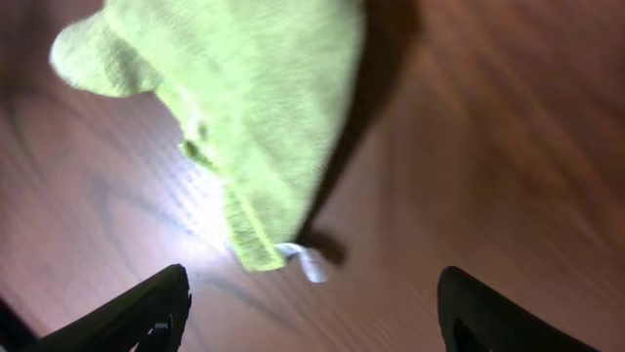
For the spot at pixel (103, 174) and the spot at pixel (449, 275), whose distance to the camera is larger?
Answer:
The spot at pixel (103, 174)
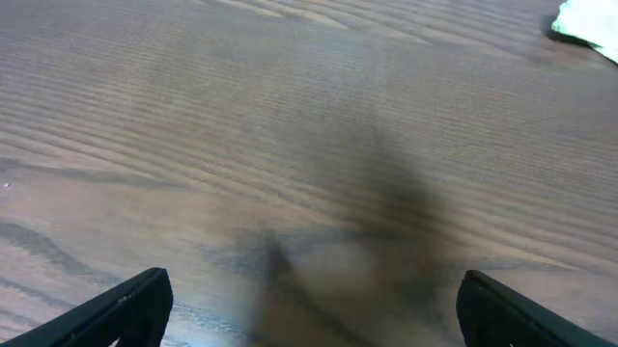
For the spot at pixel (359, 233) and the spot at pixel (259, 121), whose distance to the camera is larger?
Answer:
The spot at pixel (259, 121)
